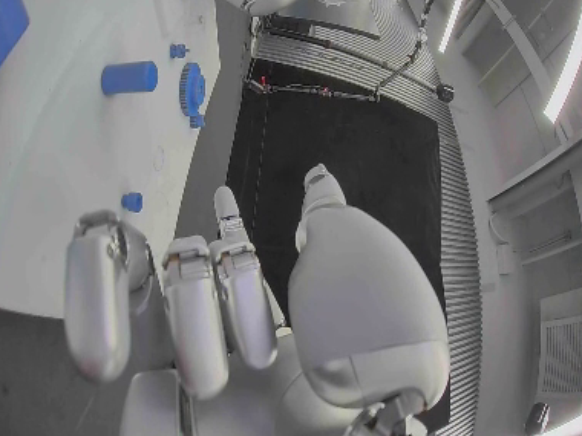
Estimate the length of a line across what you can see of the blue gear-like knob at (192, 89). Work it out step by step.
Real span ≈ 7.7 cm
Edges: (192, 63), (192, 127)
Span in pixels = 127 - 63 = 64 px
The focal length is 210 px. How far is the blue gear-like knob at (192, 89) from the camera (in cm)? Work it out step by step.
Distance = focal length · real span / span in pixels = 210 · 7.7 / 64 = 25.3 cm
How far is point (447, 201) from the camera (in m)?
1.372
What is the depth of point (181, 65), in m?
0.215
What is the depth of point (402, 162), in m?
1.253
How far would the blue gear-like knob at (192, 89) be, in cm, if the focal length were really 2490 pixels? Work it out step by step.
Distance = focal length · real span / span in pixels = 2490 · 7.7 / 64 = 299.6 cm
